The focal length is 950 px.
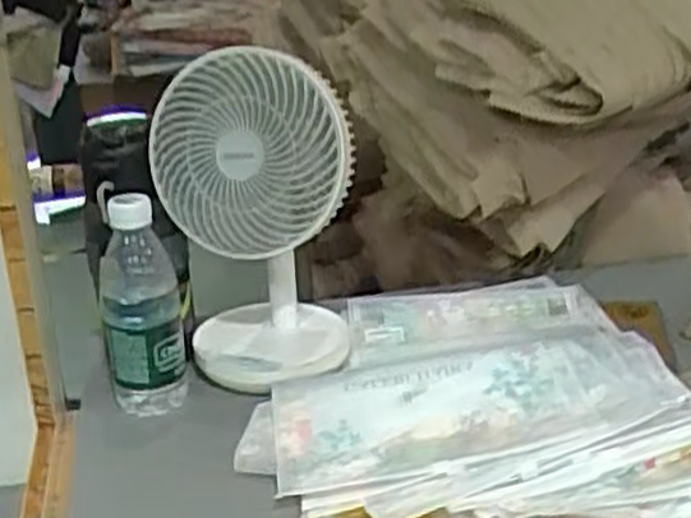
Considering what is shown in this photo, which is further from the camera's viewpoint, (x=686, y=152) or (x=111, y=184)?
(x=686, y=152)

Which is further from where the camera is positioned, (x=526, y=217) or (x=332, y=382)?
(x=526, y=217)

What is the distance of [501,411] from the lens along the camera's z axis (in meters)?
0.673

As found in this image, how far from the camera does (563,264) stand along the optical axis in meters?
1.012

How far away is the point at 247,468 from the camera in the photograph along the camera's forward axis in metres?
0.672

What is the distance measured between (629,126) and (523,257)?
18.8cm

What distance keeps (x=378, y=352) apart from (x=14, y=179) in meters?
0.320

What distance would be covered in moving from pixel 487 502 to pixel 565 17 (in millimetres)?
455

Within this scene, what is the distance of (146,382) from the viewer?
29.39 inches

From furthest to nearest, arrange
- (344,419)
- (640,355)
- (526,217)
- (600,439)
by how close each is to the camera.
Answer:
1. (526,217)
2. (640,355)
3. (344,419)
4. (600,439)

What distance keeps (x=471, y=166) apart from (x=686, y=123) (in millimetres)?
217

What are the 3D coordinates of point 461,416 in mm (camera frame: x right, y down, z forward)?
(82, 111, 677)

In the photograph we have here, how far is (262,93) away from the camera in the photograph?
26.83 inches

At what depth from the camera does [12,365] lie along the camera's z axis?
2.451 ft

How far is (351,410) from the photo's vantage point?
2.269 ft

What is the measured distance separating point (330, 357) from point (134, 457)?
0.173m

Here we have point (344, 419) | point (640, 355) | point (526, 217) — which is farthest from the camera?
point (526, 217)

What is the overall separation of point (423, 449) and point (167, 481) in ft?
0.621

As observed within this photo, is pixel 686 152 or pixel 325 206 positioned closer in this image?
pixel 325 206

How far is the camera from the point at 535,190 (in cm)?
88.4

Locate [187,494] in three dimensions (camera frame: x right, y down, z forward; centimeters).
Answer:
(-11.3, 16.8, 67.6)

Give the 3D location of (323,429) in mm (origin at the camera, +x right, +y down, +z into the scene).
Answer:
(-16, 122, 682)

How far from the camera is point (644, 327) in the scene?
0.855 m
